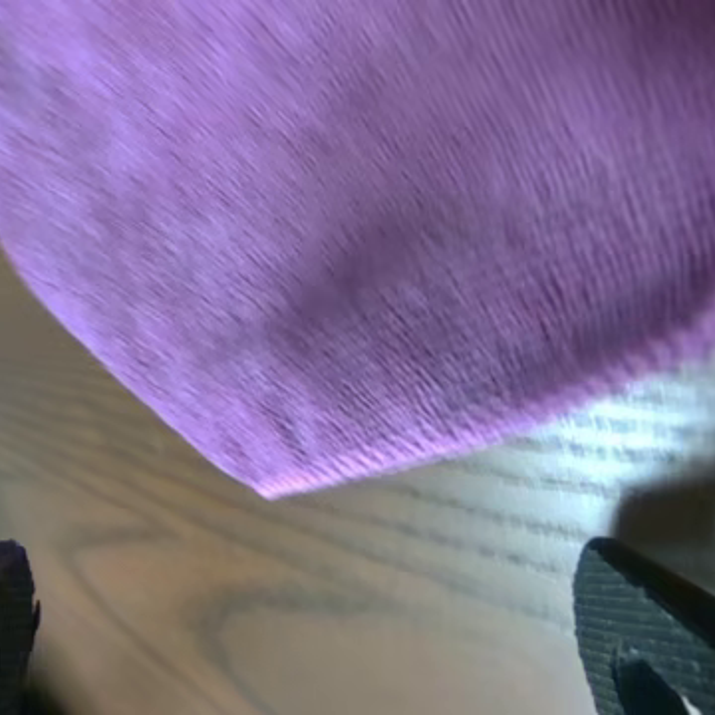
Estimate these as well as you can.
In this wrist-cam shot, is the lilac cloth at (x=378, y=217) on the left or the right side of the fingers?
Right.
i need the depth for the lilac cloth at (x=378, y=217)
Roughly 9.6 cm.
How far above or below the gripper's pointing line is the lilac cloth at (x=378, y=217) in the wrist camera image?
Up 5.0 cm.
